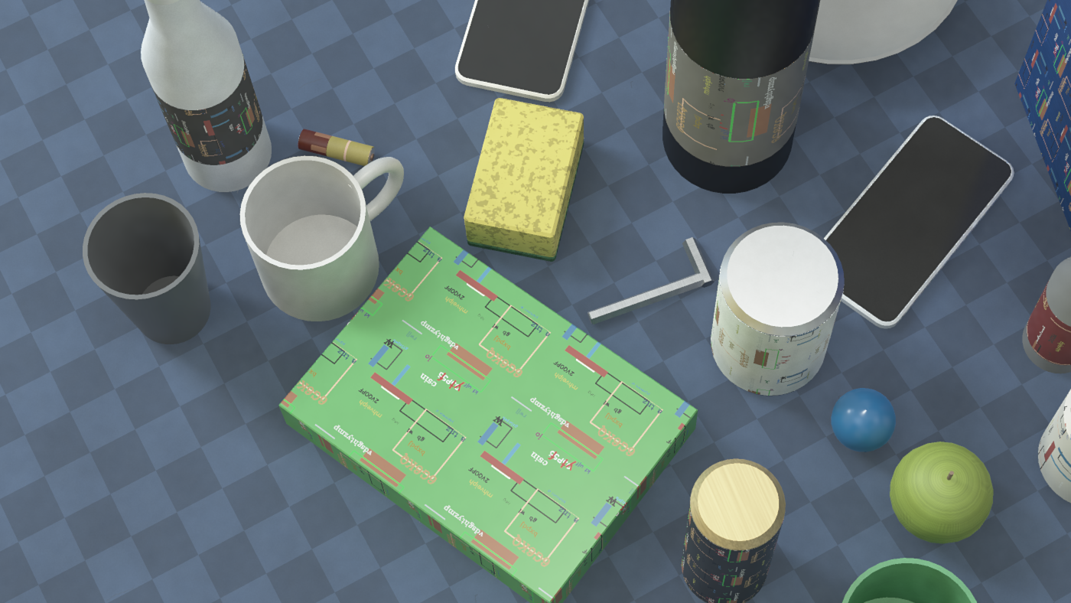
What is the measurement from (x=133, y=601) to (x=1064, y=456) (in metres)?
0.574

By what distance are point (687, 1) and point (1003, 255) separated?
0.308m

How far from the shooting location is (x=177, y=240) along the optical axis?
1272 millimetres

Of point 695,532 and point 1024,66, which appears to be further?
point 1024,66

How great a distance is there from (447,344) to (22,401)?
0.280 meters

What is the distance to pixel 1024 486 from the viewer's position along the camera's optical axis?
1.248 meters

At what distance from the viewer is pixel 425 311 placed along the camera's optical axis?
4.156 ft

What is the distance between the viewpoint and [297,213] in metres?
1.323

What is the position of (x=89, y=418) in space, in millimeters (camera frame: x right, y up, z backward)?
(-286, -75, -1283)

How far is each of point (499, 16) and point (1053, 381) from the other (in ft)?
1.464

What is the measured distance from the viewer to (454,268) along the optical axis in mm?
1278

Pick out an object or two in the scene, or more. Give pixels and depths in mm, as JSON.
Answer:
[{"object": "battery", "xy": [336, 148], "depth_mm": 1339}, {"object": "can", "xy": [731, 531], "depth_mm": 1104}]

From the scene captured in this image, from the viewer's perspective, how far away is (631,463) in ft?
4.014

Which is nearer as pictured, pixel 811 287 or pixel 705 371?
pixel 811 287

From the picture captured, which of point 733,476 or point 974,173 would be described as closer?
point 733,476

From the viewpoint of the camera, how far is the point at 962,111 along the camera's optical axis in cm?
135.2

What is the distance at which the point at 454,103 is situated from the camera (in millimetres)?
1366

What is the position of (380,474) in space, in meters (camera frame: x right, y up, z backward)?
(-0.095, -0.106, -1.225)
